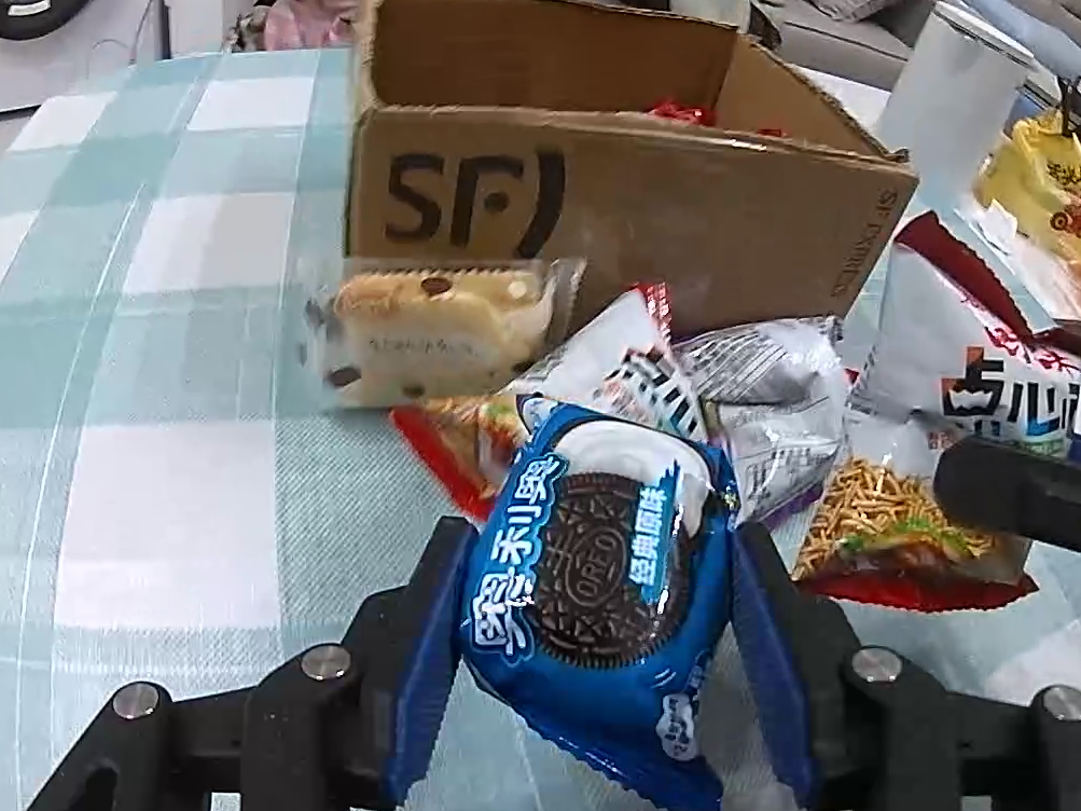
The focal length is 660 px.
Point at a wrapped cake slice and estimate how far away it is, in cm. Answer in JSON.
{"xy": [427, 334], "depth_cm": 19.2}
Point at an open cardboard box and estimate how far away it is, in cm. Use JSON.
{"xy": [620, 194], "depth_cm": 19.6}
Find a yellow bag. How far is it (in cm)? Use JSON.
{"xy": [1051, 186], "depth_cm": 73.8}
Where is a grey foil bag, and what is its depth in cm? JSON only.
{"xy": [771, 399], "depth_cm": 22.6}
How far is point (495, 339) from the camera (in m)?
0.198
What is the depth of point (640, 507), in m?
0.115
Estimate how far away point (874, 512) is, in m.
0.151
